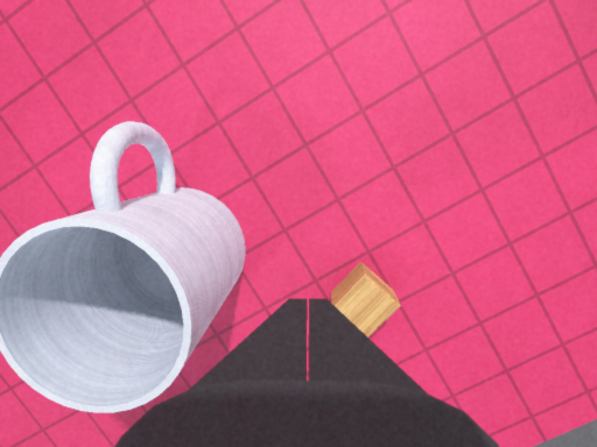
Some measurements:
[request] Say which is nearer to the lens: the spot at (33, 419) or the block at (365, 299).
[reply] It's the block at (365, 299).
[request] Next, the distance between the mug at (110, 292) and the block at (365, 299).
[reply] ~147 mm
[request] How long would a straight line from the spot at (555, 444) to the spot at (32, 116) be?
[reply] Just about 1330 mm.
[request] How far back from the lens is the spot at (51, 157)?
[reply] Roughly 247 mm from the viewpoint.
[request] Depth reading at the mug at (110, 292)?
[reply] Its depth is about 224 mm.
